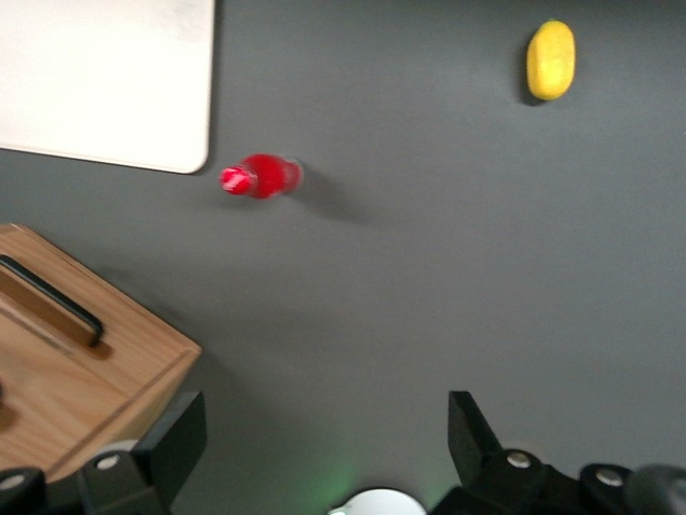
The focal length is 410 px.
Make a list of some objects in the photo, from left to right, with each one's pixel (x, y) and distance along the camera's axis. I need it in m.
1. wooden drawer box: [64, 398], 0.431 m
2. white rectangular board: [120, 82], 0.557 m
3. red bottle: [261, 175], 0.433 m
4. yellow oval object: [551, 52], 0.465 m

